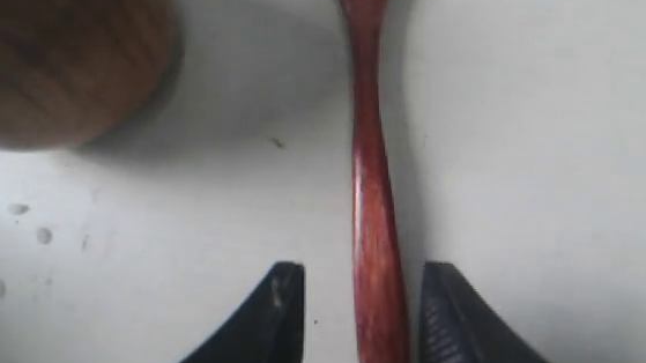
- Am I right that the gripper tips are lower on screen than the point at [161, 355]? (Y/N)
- N
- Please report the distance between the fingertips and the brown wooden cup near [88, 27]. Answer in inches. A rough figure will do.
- 3 inches
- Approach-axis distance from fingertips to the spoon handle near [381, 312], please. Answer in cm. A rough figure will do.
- 3 centimetres
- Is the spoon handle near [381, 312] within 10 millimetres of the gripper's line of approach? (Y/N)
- N
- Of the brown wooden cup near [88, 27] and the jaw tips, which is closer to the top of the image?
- the brown wooden cup near [88, 27]
